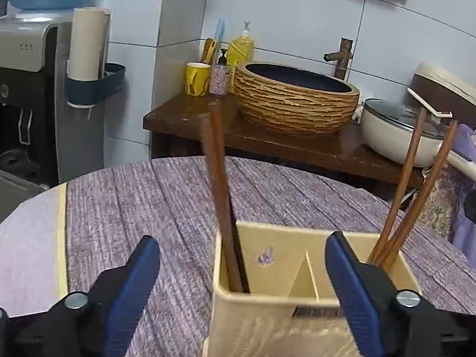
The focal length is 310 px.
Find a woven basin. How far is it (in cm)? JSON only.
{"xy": [297, 95], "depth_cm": 75.8}
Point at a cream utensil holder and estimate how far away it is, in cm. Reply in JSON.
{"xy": [282, 330], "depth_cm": 17.7}
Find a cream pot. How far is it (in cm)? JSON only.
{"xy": [400, 131], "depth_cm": 72.3}
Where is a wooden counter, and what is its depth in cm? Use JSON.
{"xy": [292, 141], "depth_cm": 80.9}
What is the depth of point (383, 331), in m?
0.063
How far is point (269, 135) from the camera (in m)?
0.825
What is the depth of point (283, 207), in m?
0.524
